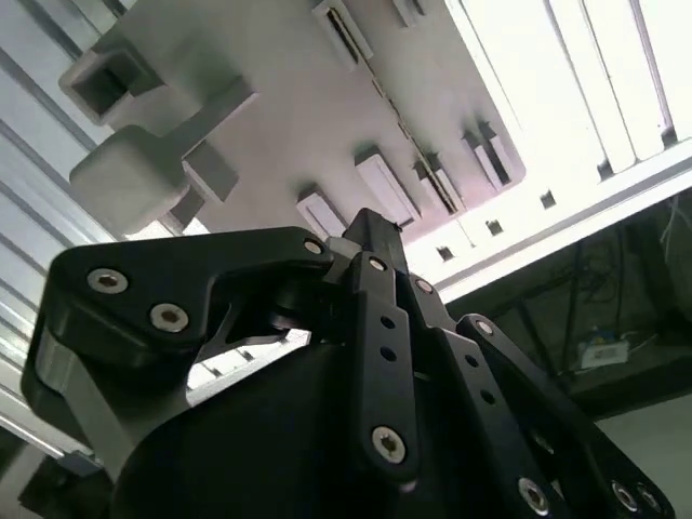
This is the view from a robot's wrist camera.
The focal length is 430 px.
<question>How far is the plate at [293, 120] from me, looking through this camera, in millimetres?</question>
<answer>266 millimetres</answer>
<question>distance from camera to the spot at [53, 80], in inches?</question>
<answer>10.4 inches</answer>
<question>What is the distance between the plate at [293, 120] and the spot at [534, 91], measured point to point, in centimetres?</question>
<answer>14.8 centimetres</answer>
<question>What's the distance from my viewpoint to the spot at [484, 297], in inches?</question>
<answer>52.6 inches</answer>
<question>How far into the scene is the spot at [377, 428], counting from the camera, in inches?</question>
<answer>2.6 inches</answer>
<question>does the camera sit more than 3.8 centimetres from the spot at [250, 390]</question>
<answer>yes</answer>
